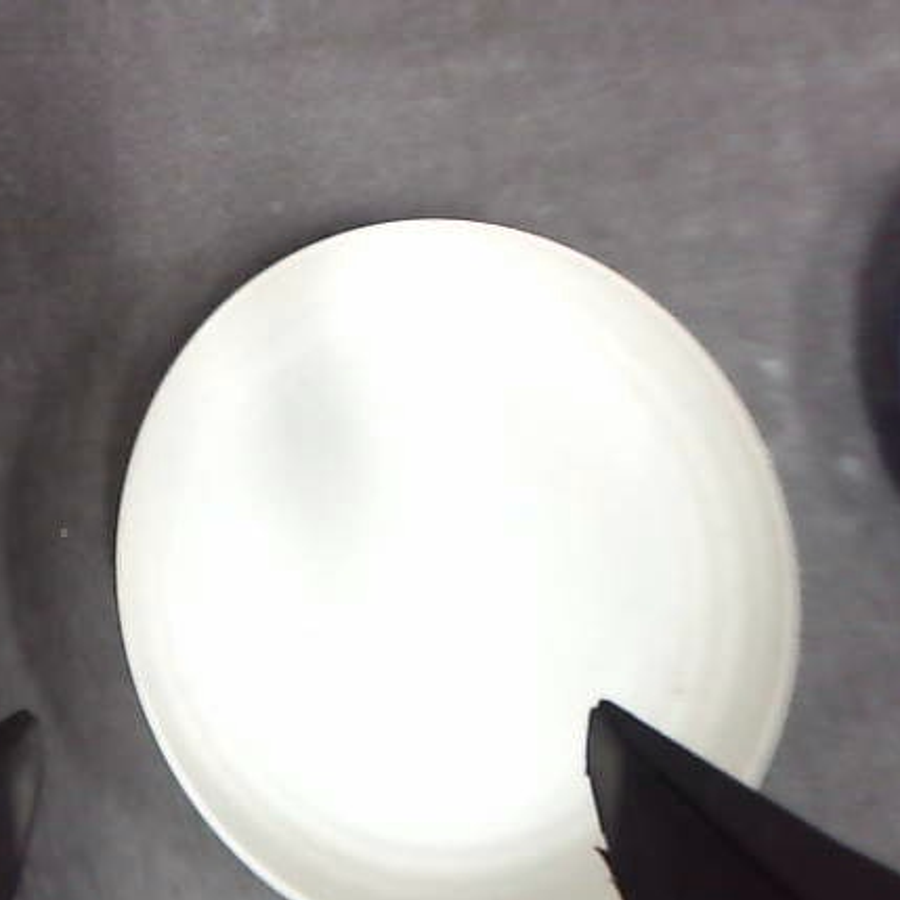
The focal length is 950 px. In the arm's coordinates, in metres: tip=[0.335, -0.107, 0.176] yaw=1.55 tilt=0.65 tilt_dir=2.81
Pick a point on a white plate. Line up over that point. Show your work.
White plate: pixel (450, 502)
Where the gripper would land: (207, 743)
Error right in the image ~ 0.074 m
Error up in the image ~ 0.073 m
Image right, in the arm's axes = (cos(yaw), sin(yaw)) = (cos(1.55), sin(1.55)) = (0.021, 1.000)
Image up, in the arm's axes = (-sin(yaw), cos(yaw)) = (-1.000, 0.021)
Move = error right * image right + error up * image up = 0.074 * (0.021, 1.000) + 0.073 * (-1.000, 0.021) = (-0.071, 0.076) m
Target = tip + move = (0.335, -0.107) + (-0.071, 0.076) = (0.264, -0.031) m
Length of the move = sqrt((-0.071)**2 + 0.076**2) = 0.104 m
Lined up before moving (within 0.02 m)? 0.104 >= 0.02, so no
